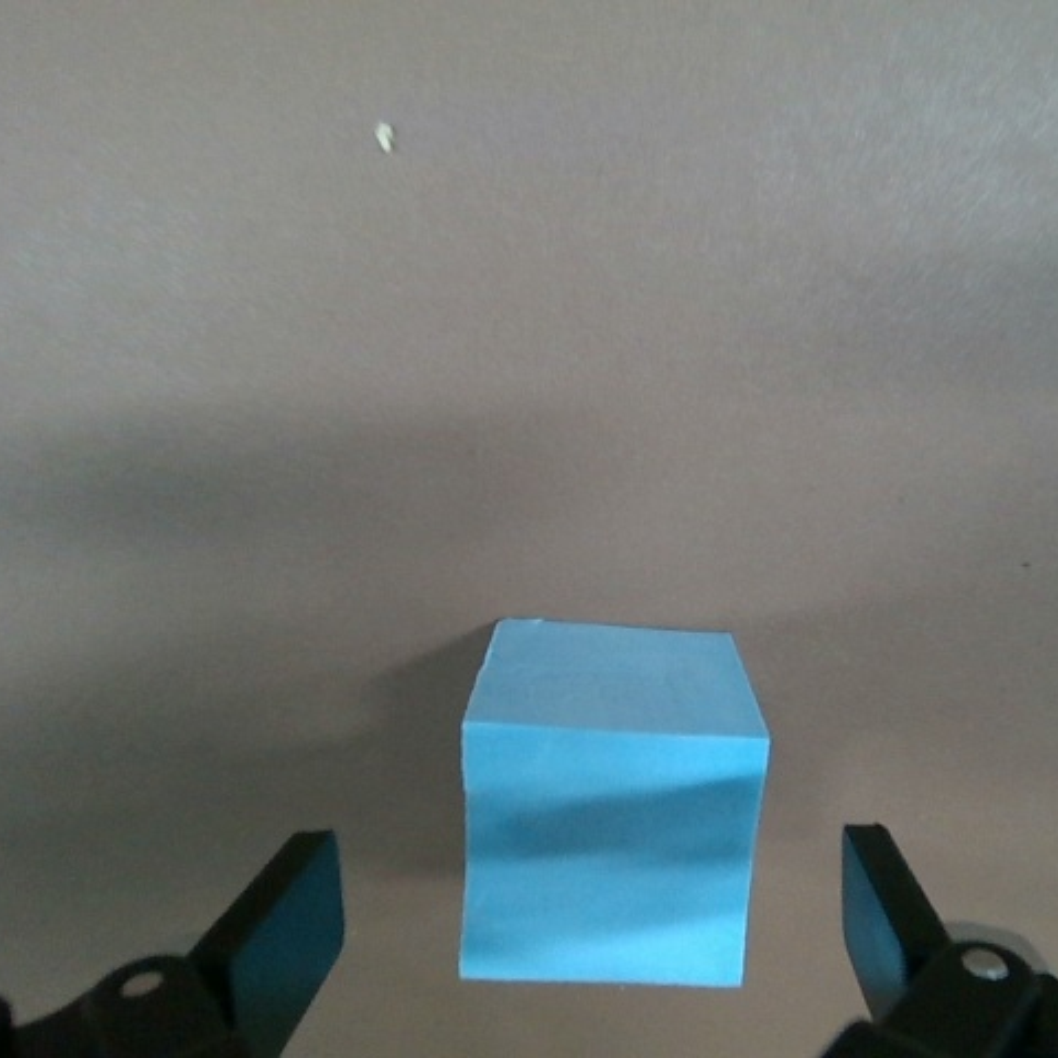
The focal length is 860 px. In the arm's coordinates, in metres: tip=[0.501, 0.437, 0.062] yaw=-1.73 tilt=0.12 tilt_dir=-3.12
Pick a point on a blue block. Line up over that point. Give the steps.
Blue block: at (611, 803)
Spot straight below the gripper: (593, 839)
Error right in the picture ≈ 0.004 m
Error up in the picture ≈ 0.007 m
Picture right, in the arm's axes = (cos(yaw), sin(yaw)) = (cos(-1.73), sin(-1.73)) = (-0.159, -0.987)
Picture up, in the arm's axes = (-sin(yaw), cos(yaw)) = (0.987, -0.159)
Move = error right * picture right + error up * picture up = 0.004 * (-0.159, -0.987) + 0.007 * (0.987, -0.159) = (0.006, -0.005) m
Target = tip + move = (0.501, 0.437) + (0.006, -0.005) = (0.507, 0.432) m
Distance to move = sqrt(0.006^2 + (-0.005)^2) = 0.008 m
Lined up to begin with (within 0.02 m)? 0.008 < 0.02, so yes
